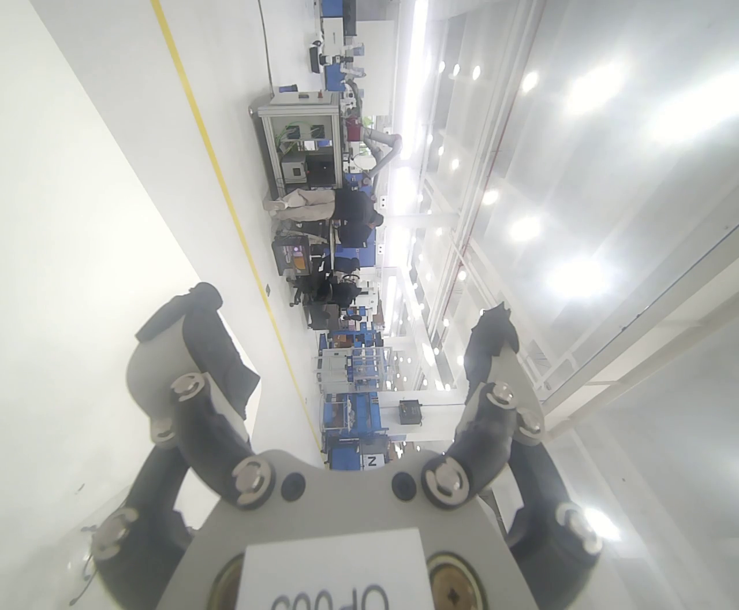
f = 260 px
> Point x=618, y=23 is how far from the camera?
111.5 in
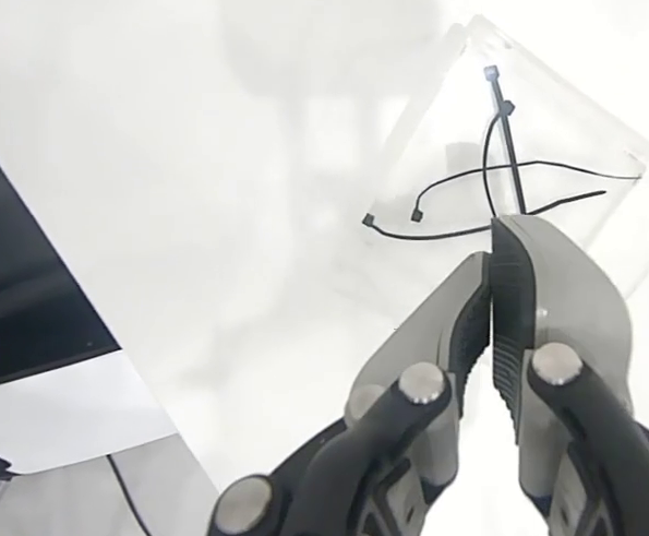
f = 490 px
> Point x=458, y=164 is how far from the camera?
7.0 in
